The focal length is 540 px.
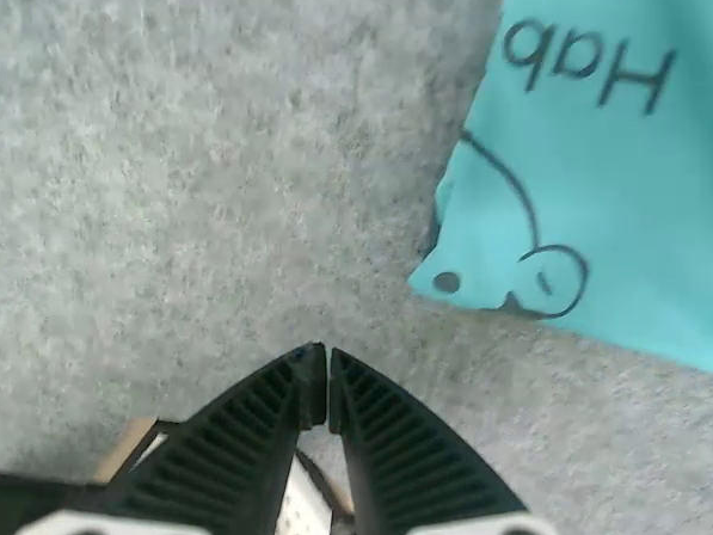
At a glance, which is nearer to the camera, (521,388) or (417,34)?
(417,34)

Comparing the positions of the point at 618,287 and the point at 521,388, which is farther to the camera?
the point at 521,388

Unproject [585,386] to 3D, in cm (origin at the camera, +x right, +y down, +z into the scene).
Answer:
(10.1, 5.2, 24.1)

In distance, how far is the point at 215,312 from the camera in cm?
23.0

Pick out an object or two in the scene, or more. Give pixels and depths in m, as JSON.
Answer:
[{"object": "turquoise printed shirt", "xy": [591, 188], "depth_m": 0.171}]

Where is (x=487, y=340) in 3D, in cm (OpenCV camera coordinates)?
(5.6, 3.1, 23.2)

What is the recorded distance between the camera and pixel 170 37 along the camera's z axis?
0.182m

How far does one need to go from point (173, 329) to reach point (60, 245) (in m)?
0.056

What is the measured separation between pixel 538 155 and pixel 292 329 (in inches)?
4.79

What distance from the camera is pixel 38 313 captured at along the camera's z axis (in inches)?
9.17

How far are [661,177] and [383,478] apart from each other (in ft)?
0.430

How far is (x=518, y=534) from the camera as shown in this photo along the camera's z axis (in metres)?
0.074

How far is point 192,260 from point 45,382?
10.1cm

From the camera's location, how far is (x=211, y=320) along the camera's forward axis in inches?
9.13

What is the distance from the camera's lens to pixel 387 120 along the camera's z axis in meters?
0.192

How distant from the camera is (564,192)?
0.566 feet

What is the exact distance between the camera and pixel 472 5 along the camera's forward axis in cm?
17.5
